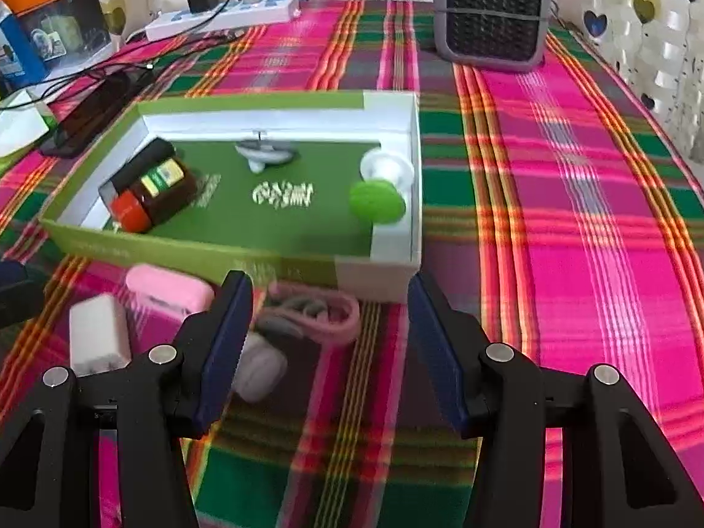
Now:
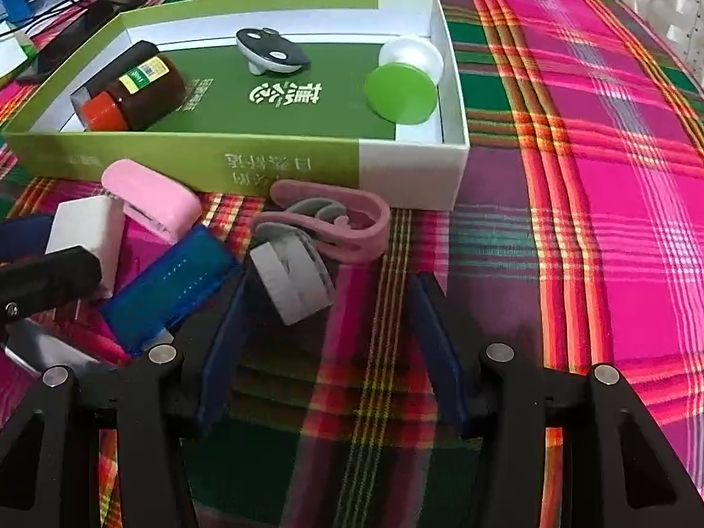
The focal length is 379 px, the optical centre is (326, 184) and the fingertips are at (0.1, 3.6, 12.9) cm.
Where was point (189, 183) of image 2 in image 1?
[203, 275]
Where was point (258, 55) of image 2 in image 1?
[258, 156]
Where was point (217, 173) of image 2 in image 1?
[226, 267]
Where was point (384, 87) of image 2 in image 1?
[362, 199]
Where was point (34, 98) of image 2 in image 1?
[64, 185]
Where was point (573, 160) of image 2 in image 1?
[527, 250]
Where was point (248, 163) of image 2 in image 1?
[251, 267]
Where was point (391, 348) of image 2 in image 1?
[358, 410]
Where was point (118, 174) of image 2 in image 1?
[147, 270]
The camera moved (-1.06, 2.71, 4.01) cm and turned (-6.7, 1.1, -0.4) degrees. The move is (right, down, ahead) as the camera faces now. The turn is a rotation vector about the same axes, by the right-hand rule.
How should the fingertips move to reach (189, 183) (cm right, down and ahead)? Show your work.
Same point in image 1: (203, 275)
Lens distortion: too large to triangulate
Depth by eye ≈ 15.6 cm
Right of the camera ≈ -5.9 cm
Down from the camera ≈ -0.1 cm
From the fingertips = (right, down, depth) - fingertips = (-5.9, -0.1, 15.6) - (0.1, 3.6, 12.9) = (-6.0, -3.7, 2.7) cm
Would closing now pinch that exact spot? no
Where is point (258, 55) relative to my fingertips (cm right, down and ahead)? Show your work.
Same point in image 1: (258, 156)
Lens distortion: too large to triangulate
Depth by eye ≈ 19.6 cm
Right of the camera ≈ -3.7 cm
Down from the camera ≈ -7.0 cm
From the fingertips = (right, down, depth) - fingertips = (-3.7, -7.0, 19.6) - (0.1, 3.6, 12.9) = (-3.8, -10.6, 6.7) cm
Would closing now pinch that exact spot? no
